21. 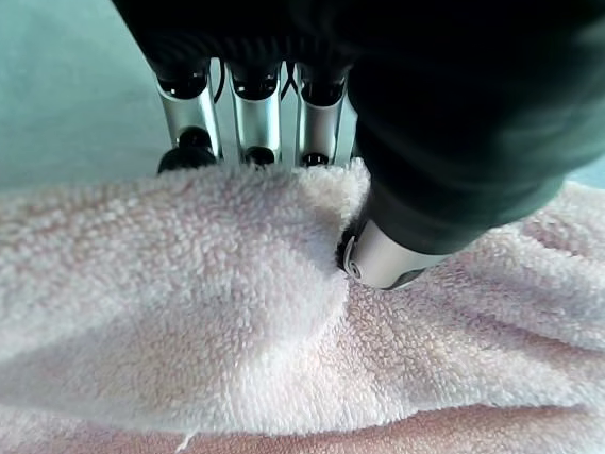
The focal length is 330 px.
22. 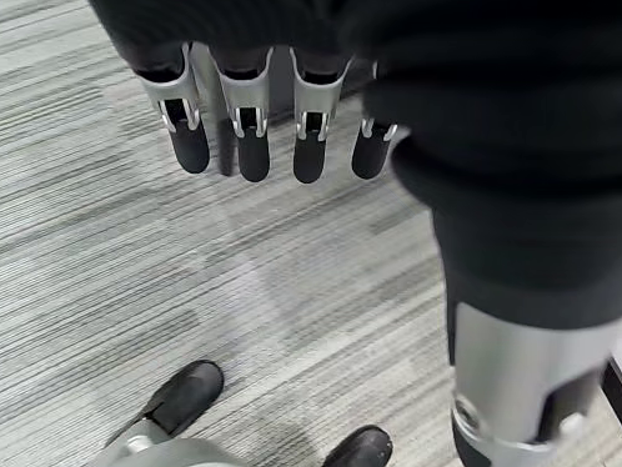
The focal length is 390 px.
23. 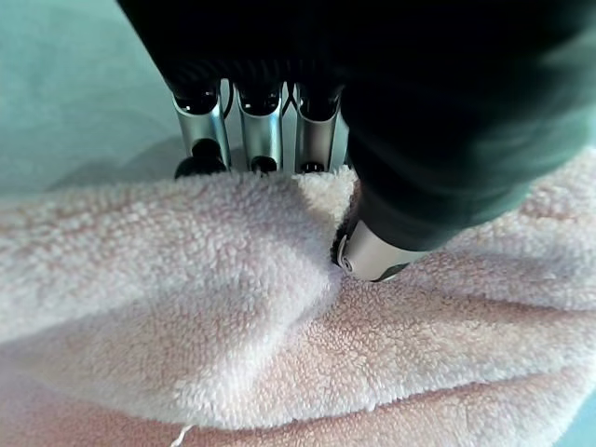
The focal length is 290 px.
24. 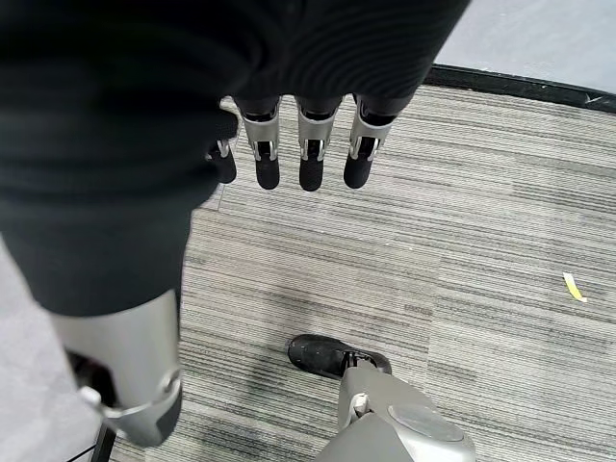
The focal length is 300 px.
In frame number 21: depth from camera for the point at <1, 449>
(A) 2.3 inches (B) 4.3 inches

(B)

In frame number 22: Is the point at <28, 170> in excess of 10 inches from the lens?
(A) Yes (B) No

(A)

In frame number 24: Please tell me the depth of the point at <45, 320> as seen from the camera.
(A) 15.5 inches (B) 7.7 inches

(A)

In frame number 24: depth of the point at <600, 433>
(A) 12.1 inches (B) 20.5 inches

(B)

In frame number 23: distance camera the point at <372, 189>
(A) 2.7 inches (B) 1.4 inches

(A)

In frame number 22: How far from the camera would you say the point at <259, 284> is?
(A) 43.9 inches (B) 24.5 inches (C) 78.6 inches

(B)

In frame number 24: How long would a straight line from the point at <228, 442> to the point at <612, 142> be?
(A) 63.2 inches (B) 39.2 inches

(B)

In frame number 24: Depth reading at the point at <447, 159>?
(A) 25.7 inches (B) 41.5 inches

(A)

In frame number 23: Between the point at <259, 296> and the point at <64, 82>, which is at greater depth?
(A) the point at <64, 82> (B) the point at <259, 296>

(A)

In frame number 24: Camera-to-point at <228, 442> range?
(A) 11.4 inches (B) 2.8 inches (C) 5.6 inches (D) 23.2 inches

(D)

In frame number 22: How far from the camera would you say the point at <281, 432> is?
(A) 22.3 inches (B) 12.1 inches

(A)

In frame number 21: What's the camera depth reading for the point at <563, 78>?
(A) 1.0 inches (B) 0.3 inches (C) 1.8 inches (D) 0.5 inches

(C)

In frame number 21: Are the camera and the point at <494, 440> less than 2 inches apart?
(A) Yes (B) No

(B)

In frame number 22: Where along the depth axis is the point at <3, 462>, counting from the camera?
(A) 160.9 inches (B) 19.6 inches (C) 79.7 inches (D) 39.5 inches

(B)

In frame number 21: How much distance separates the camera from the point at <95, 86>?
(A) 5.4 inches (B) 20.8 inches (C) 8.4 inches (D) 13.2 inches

(A)

